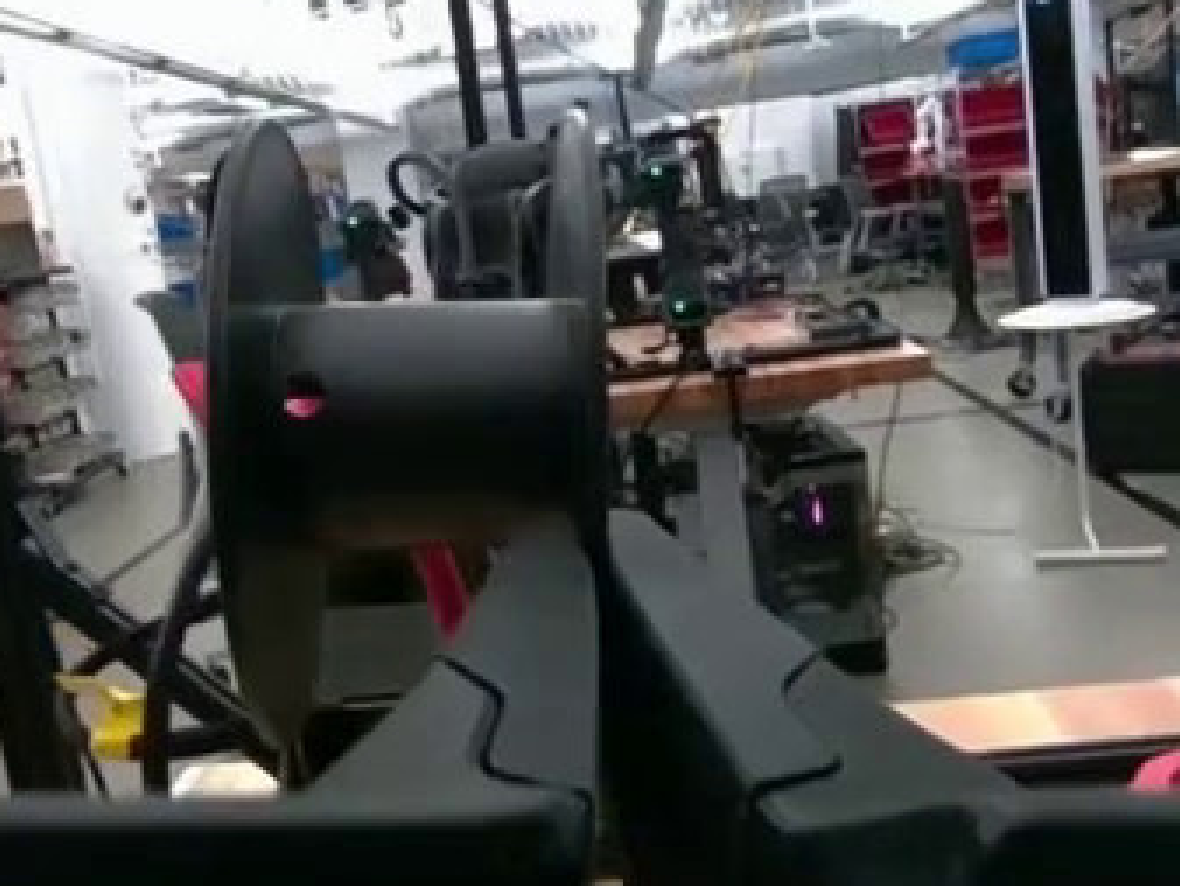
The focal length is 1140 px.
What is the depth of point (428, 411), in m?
0.118
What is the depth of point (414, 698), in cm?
6.9
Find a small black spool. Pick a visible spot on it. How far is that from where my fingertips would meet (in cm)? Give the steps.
Where the fingertips would meet: pixel (588, 570), depth ≈ 10.9 cm
Small black spool: pixel (407, 414), depth ≈ 11.9 cm
Forward = object depth - fingertip depth = 11.9 - 10.9 = 1.0 cm
Right of the fingertips ≈ -1.8 cm
Down from the fingertips ≈ -1.5 cm
Straight-line distance = √(forward² + right² + down²) = √(1.0² + (-1.8)² + (-1.5)²) = 2.5 cm
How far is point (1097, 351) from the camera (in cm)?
386.2
